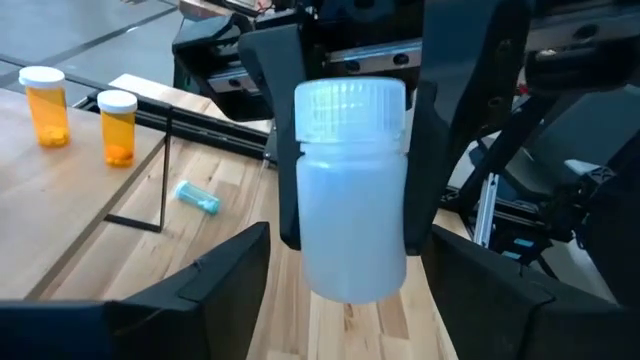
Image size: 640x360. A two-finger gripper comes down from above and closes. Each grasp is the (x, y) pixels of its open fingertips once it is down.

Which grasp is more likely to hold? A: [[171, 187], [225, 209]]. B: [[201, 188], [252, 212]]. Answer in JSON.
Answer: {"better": "A", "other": "misses"}

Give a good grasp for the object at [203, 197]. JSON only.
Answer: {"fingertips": [[171, 187], [224, 210]]}

